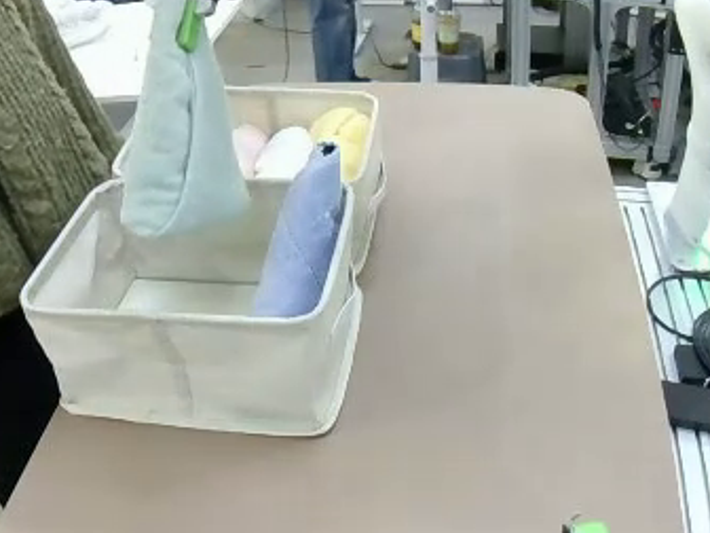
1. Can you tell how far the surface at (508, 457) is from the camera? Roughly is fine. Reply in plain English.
70 cm.
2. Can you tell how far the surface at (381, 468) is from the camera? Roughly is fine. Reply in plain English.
68 cm.
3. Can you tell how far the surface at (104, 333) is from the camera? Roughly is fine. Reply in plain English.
65 cm.
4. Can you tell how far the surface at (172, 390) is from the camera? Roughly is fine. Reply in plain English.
68 cm.
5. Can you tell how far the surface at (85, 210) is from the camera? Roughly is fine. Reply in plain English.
73 cm.
